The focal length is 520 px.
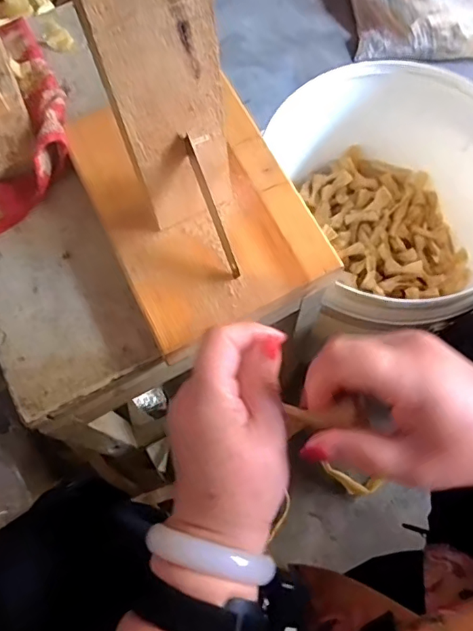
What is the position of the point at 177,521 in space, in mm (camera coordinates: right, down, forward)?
(-32, 112, 281)

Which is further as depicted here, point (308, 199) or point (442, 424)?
point (308, 199)

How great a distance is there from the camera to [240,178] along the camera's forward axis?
0.395 metres

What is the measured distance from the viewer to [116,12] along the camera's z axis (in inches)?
8.75

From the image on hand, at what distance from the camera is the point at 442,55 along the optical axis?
1010 mm

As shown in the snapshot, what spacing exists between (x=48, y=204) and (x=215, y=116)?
0.184 metres

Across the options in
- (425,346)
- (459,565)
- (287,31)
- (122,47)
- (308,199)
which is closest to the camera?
(122,47)

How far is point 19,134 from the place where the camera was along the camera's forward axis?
425mm

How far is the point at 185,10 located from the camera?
23.7 centimetres

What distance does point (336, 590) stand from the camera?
368 mm

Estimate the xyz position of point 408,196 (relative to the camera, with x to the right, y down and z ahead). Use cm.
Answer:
(23.7, -16.2, 71.5)

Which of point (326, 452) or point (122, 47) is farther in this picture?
point (326, 452)

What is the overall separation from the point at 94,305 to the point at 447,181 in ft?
1.695

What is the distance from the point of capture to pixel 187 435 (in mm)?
276

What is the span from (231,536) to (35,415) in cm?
17.0

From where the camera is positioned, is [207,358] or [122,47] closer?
[122,47]

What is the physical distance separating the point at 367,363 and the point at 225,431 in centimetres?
7.9

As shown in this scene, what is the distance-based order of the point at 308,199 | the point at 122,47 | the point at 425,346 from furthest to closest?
1. the point at 308,199
2. the point at 425,346
3. the point at 122,47

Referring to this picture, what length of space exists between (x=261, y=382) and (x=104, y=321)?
0.152 m

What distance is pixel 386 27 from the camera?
1009 millimetres

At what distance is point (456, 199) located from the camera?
2.263 feet

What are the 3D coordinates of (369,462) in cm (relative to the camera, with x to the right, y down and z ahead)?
(6.7, 7.4, 25.8)

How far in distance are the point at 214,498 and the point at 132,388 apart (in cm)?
15.4
